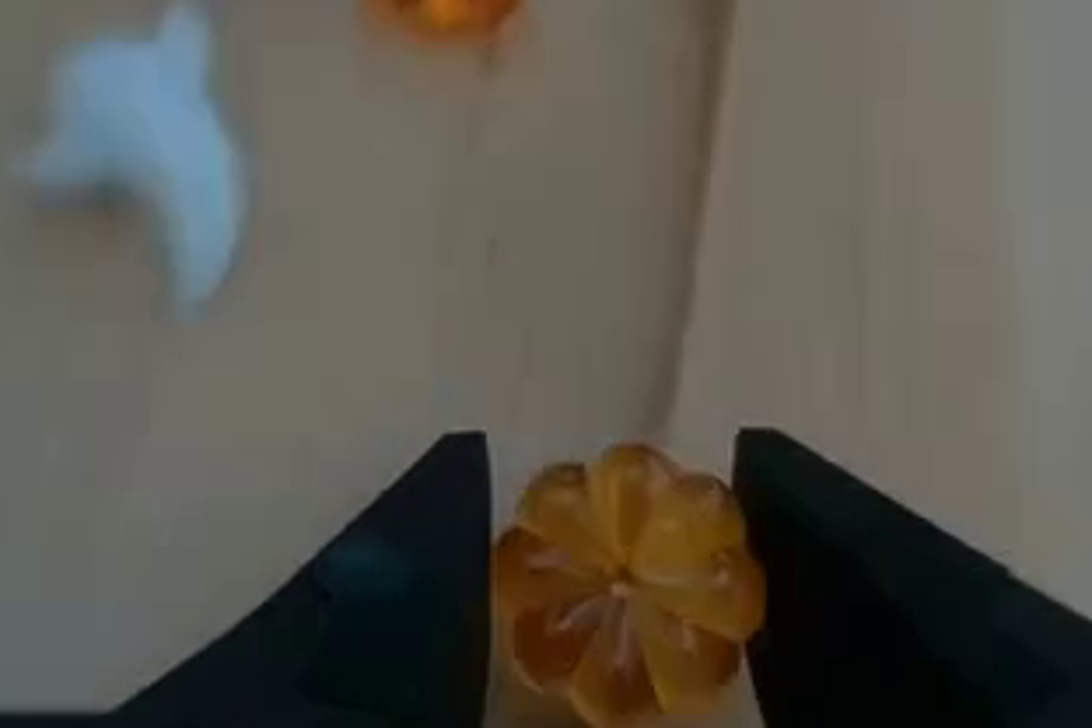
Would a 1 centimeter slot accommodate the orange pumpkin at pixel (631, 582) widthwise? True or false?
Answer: False
